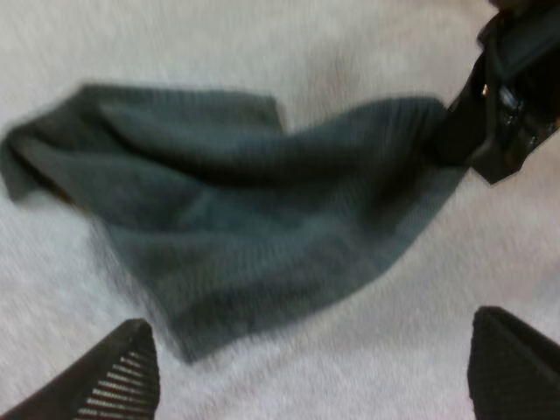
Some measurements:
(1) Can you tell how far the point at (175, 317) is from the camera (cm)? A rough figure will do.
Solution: 33 cm
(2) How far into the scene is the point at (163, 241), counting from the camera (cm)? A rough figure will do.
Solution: 34 cm
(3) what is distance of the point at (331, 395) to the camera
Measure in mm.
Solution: 339 mm
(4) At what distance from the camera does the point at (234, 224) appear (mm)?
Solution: 365 mm
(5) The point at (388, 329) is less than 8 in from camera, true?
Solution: No
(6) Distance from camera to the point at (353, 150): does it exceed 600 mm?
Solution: No
